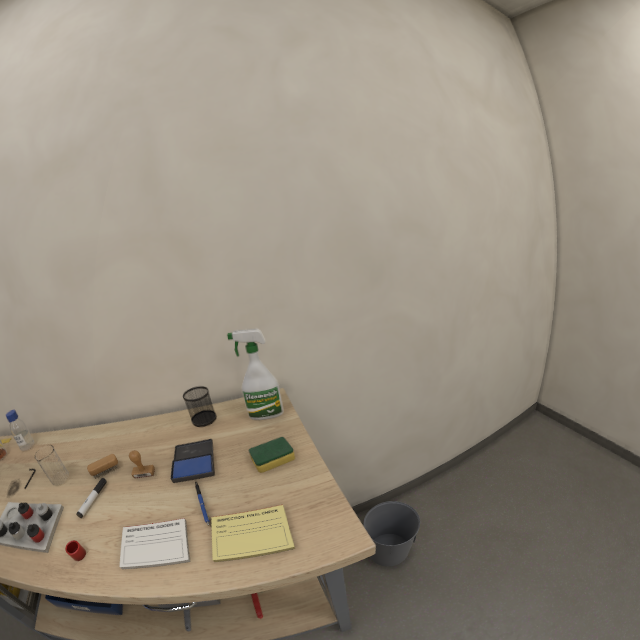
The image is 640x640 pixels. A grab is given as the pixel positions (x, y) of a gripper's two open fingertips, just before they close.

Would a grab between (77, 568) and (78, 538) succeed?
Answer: Yes

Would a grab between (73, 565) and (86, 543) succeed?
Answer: Yes

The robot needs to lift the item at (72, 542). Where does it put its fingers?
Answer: [[69, 561], [85, 544]]

